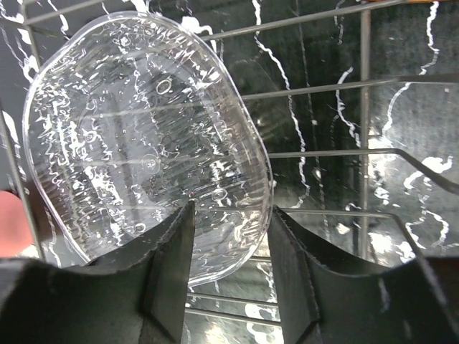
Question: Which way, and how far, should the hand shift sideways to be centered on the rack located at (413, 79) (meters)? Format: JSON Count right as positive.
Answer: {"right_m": 0.089}

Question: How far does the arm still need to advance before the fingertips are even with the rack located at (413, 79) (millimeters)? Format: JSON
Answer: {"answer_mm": 39}

